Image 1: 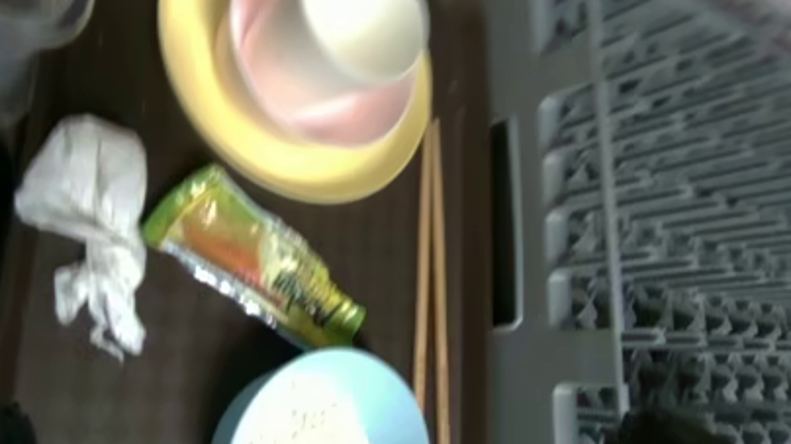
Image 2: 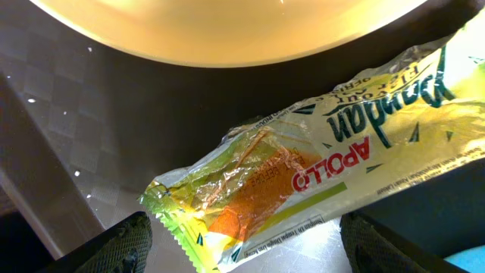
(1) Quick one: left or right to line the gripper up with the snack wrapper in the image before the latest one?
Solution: left
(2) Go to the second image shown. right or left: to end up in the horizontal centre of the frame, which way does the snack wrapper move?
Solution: left
